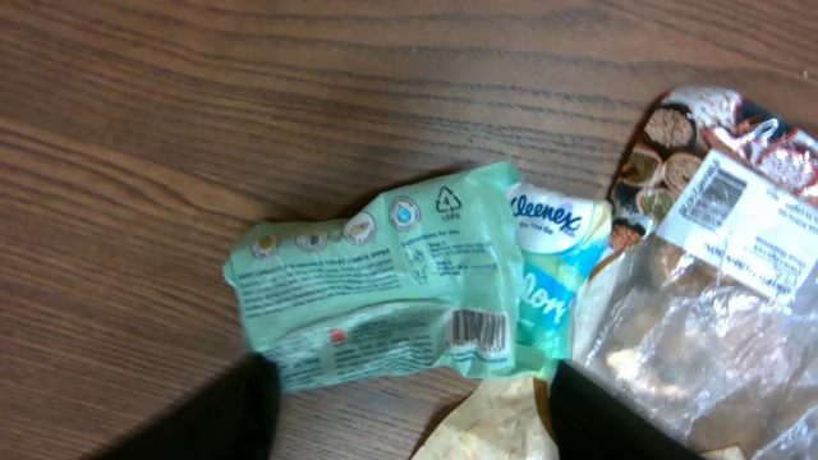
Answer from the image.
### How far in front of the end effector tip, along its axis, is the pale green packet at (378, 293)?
6.2 cm

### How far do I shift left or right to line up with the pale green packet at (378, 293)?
Left 1.2 cm

